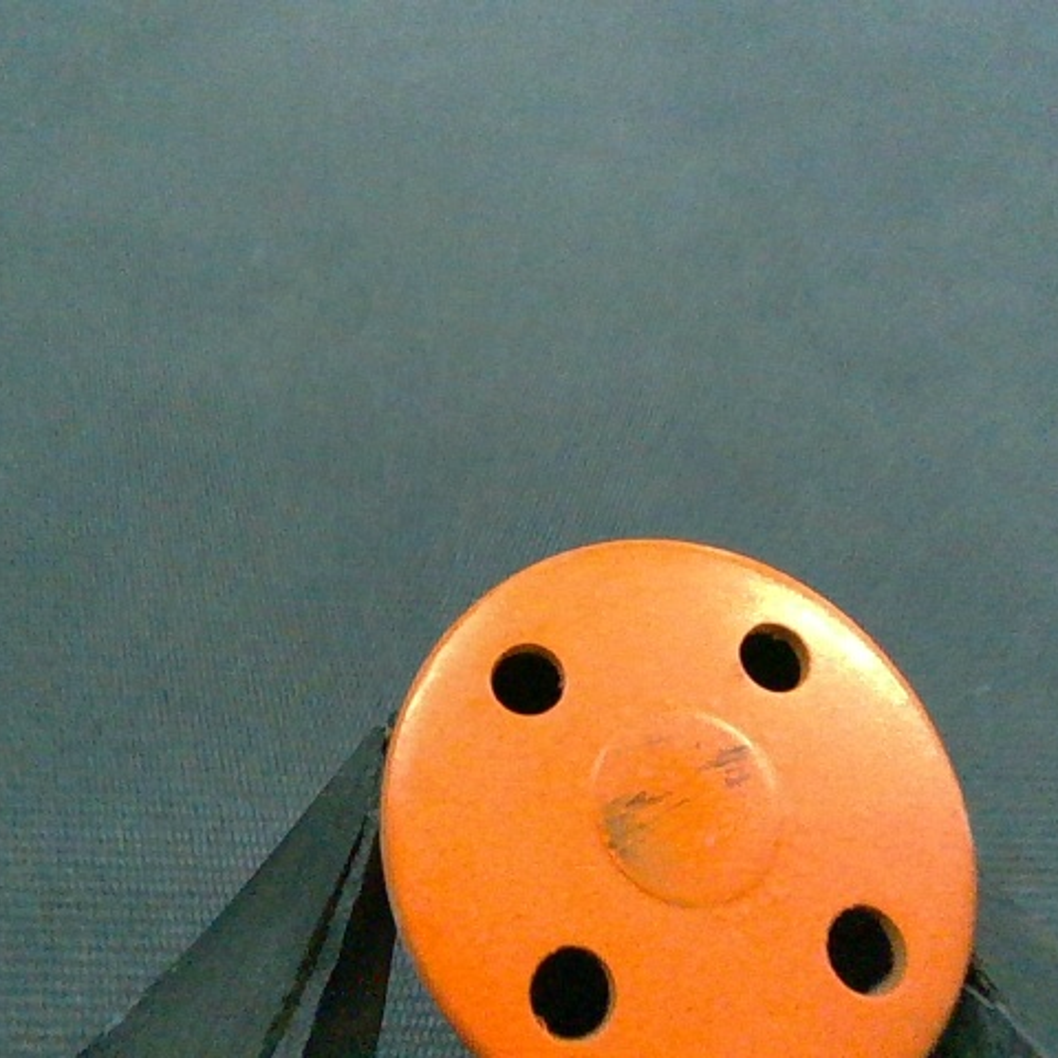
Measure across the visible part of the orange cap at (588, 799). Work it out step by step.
Real span: about 4.7 cm
Edge pixels: (384, 799), (962, 799)
Span in pixels = 962 - 384 = 578 px
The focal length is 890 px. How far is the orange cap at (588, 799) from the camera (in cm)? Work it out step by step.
Distance from the camera = focal length * real span / span in pixels = 890 * 4.7 / 578 = 7.2 cm
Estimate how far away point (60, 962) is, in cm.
16.1
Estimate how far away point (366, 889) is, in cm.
7.5
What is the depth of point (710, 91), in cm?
39.6
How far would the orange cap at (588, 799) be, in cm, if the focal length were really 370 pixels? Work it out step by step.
Distance from the camera = focal length * real span / span in pixels = 370 * 4.7 / 578 = 3.0 cm
